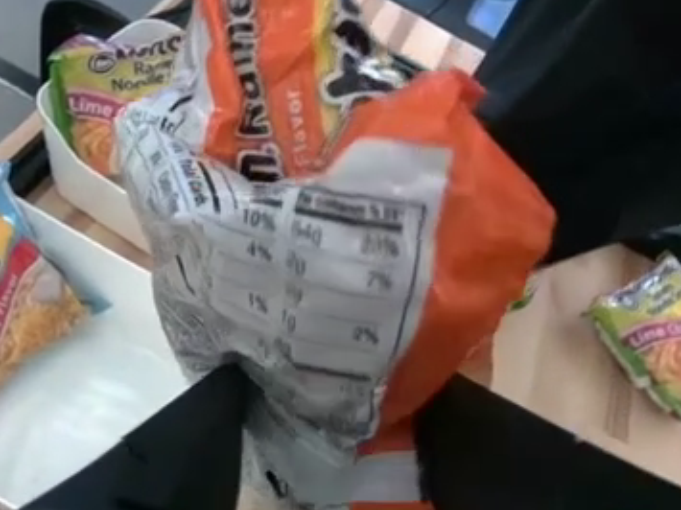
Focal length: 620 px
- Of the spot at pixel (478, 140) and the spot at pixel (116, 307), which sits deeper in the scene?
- The spot at pixel (116, 307)
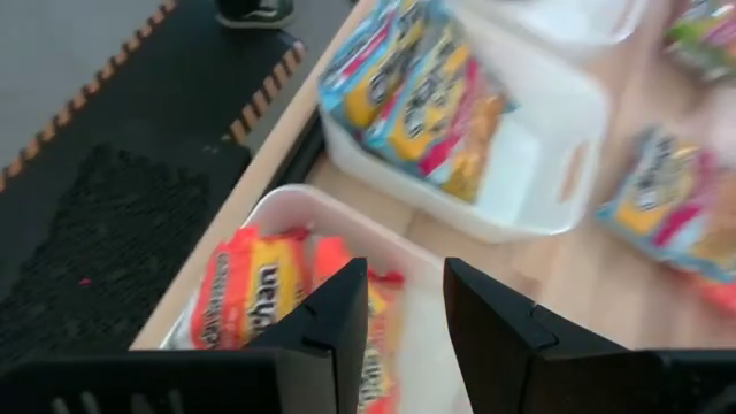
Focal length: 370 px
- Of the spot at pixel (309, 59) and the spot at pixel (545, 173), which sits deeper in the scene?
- The spot at pixel (309, 59)
